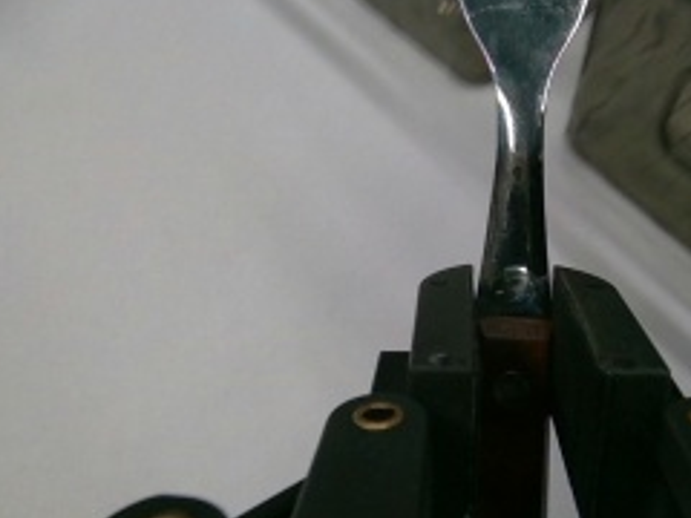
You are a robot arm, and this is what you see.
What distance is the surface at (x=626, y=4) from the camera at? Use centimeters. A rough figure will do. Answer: Around 15 centimeters.
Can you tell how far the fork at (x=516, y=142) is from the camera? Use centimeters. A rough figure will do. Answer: That's 9 centimeters.
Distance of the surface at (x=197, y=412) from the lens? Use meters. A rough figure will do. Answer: It's 0.18 meters away.
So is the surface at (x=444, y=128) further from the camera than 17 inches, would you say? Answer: No.
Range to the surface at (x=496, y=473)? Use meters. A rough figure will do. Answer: 0.08 meters.
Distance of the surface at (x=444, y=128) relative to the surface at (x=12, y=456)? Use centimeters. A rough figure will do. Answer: Somewhere around 16 centimeters.
